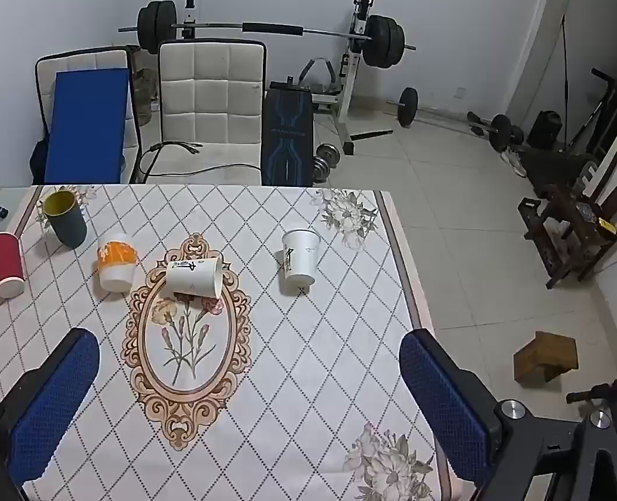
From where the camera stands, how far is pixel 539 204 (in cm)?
223.8

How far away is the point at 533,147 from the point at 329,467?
331.9 centimetres

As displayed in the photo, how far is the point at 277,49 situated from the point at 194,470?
7.746ft

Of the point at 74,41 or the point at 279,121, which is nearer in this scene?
the point at 74,41

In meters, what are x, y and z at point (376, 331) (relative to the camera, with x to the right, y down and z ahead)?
(0.124, 0.146, 0.634)

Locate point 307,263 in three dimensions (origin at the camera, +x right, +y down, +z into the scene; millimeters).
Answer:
(-1, 23, 638)

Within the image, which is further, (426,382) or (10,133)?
(10,133)

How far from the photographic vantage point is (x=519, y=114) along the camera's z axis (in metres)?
2.727

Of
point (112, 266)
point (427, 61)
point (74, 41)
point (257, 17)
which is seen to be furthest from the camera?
point (427, 61)

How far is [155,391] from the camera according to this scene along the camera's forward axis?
0.495 meters

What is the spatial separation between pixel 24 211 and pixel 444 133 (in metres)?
2.812

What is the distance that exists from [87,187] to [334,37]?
6.550 feet

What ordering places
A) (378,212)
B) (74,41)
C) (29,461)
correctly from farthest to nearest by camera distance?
(74,41) → (378,212) → (29,461)

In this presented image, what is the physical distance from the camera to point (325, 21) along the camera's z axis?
203.3cm

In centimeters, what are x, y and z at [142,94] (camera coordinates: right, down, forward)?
(-104.3, -100.2, 198.0)

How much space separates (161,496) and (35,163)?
1.276m

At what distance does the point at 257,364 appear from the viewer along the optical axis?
1.834 feet

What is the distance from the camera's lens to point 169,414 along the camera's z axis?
47.9 centimetres

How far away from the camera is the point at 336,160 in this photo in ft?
6.693

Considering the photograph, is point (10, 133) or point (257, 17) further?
point (257, 17)

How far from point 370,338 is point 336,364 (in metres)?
0.082

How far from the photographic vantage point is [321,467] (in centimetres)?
47.1

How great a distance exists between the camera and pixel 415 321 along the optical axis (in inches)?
26.00
